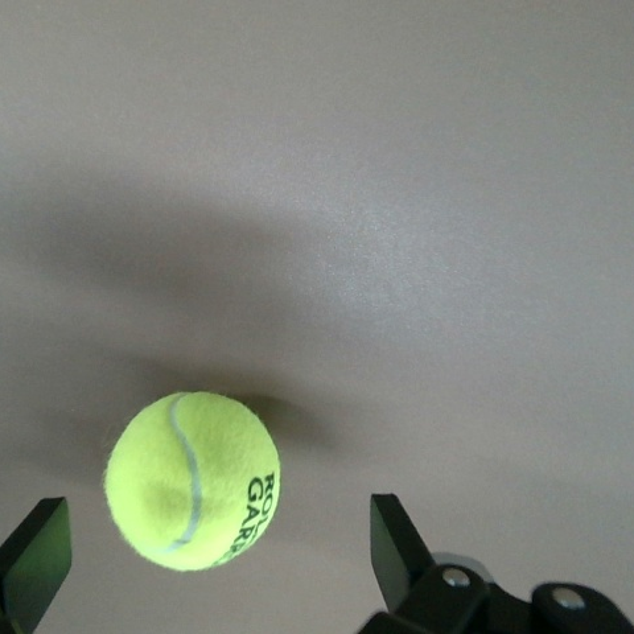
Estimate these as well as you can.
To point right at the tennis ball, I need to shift 1 centimetre left and 1 centimetre up.
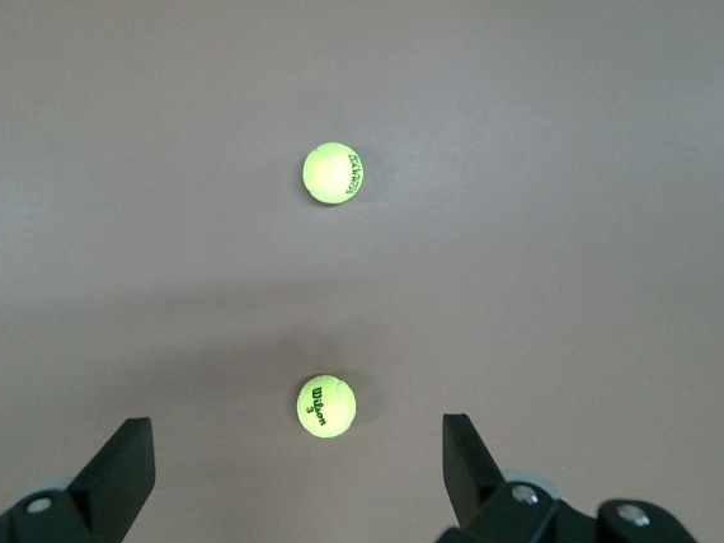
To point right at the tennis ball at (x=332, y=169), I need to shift 2 centimetres right and 10 centimetres up.
